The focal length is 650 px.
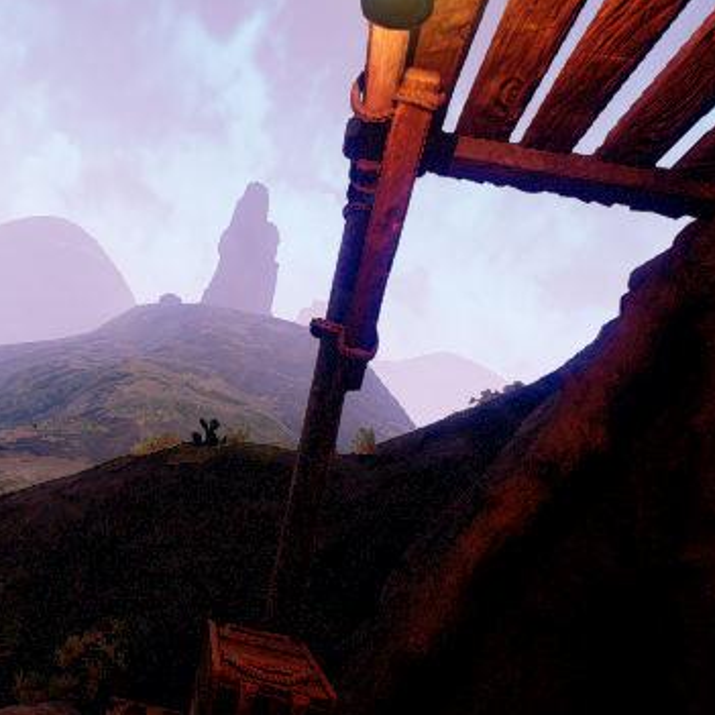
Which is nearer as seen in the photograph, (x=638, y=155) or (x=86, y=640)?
(x=638, y=155)

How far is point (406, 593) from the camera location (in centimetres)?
481

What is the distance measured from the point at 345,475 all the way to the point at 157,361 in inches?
2350

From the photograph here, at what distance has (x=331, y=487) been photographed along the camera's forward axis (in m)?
7.27

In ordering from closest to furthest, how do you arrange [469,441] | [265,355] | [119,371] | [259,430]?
[469,441], [259,430], [119,371], [265,355]

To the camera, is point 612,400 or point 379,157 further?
point 612,400

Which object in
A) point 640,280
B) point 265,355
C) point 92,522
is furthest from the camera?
point 265,355

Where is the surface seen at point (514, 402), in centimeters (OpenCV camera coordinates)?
(174, 52, 809)

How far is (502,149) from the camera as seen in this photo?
437 cm

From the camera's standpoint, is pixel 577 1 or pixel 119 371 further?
pixel 119 371

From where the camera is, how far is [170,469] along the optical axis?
25.0ft

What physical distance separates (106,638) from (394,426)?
72648 mm

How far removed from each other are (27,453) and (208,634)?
109 feet

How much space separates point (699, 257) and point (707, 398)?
91cm

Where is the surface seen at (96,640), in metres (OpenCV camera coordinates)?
(-2.31, 2.49, 5.46)

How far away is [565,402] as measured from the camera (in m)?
4.73

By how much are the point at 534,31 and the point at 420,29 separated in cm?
55

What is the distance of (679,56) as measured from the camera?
137 inches

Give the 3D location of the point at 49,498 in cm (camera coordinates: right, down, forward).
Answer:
(-356, 163, 704)

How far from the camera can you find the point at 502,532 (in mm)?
4368

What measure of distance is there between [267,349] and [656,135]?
250ft

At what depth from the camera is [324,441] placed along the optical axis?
4583 millimetres

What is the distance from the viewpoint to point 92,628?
5571 mm
